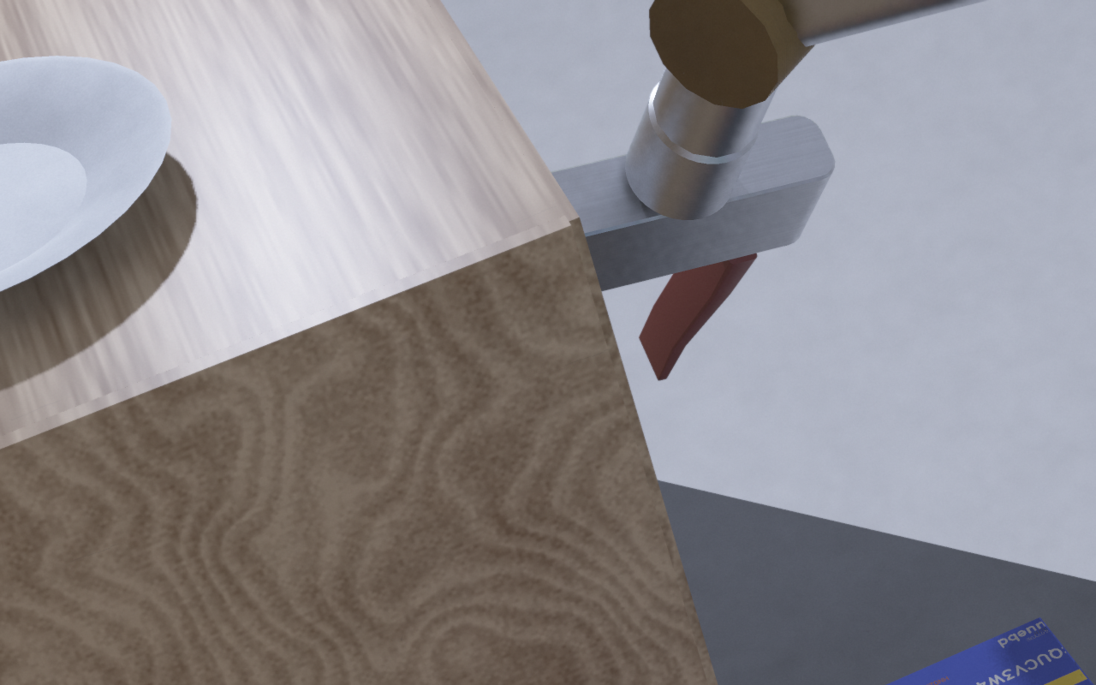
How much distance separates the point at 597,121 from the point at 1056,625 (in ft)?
6.14

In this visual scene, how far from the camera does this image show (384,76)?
1049 mm

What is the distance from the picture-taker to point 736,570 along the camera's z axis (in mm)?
1488

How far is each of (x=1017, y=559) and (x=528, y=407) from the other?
1.64m

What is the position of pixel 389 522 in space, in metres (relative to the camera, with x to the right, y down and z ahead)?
(-0.047, 0.054, 0.988)

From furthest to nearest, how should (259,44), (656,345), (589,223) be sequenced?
(656,345) → (589,223) → (259,44)

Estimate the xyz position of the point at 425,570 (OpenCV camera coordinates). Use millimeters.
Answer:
(-37, 69, 1001)

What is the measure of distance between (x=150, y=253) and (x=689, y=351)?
6.289ft

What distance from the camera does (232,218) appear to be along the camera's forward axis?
1004 millimetres

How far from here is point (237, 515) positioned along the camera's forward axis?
3.185 feet

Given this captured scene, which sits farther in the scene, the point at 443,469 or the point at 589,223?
the point at 589,223

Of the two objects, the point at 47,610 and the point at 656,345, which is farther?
the point at 656,345

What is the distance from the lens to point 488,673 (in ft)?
3.38

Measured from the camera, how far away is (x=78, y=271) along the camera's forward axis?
1.00m

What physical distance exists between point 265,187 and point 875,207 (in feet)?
6.66

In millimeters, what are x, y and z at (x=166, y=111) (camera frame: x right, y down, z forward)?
(-118, -72, 1032)

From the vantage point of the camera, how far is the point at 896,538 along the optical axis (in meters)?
1.48

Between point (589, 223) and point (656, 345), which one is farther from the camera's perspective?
point (656, 345)

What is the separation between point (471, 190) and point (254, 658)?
15.5 cm

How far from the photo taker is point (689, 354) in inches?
114.05

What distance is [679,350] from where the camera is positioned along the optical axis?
4.529ft

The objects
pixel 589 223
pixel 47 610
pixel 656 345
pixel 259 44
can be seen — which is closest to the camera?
pixel 47 610

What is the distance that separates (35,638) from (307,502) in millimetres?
89
